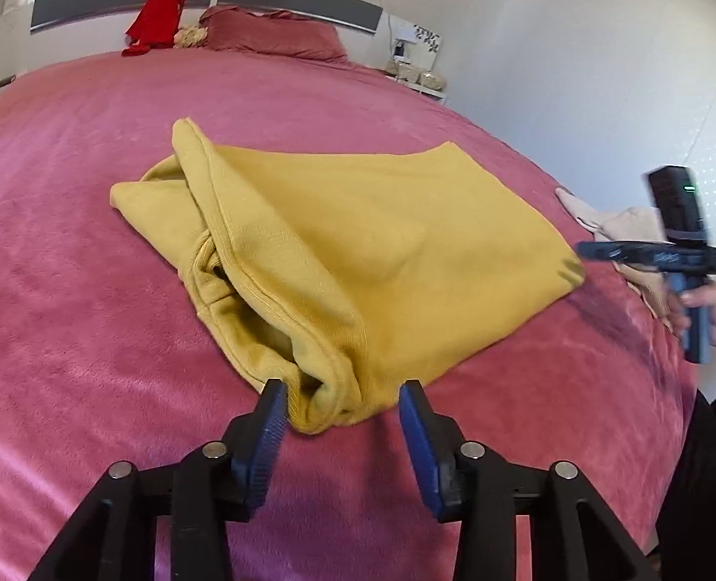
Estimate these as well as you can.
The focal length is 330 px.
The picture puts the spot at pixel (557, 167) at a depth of 148.5 cm.
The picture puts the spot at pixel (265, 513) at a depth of 9.7 cm.
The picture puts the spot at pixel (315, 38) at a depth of 126.4 cm.
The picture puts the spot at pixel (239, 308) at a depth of 14.0 cm.
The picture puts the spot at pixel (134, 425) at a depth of 9.8 cm.
